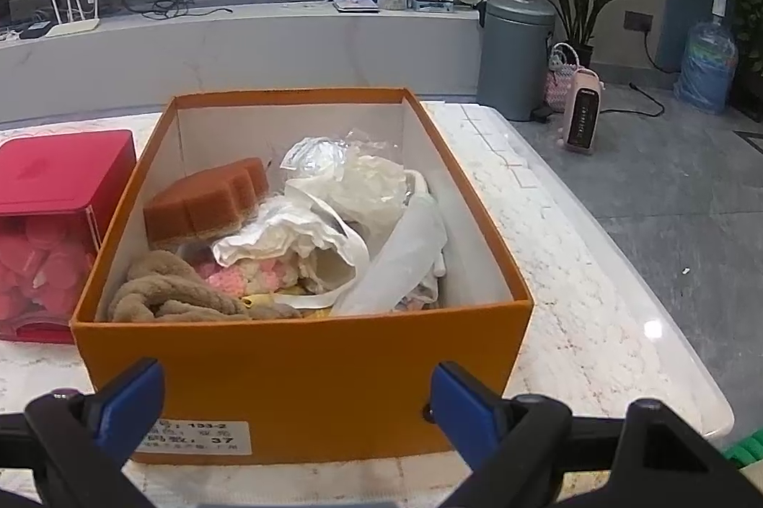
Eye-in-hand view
width across the orange box located at (326, 390): 202 mm
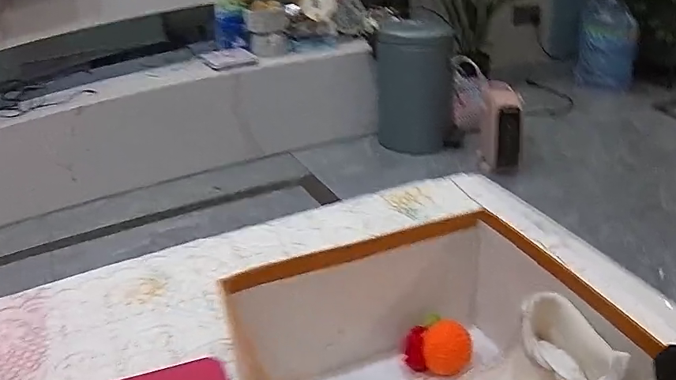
width across the orange crocheted ball located at (446, 343): 37 mm
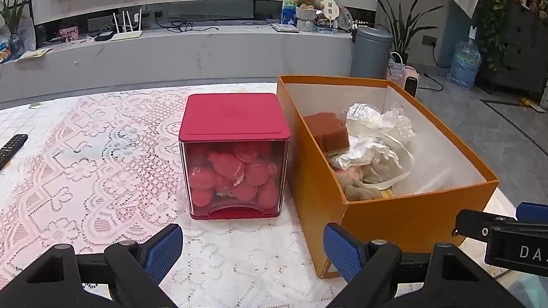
width across the red cube container located at (234, 137): 111 mm
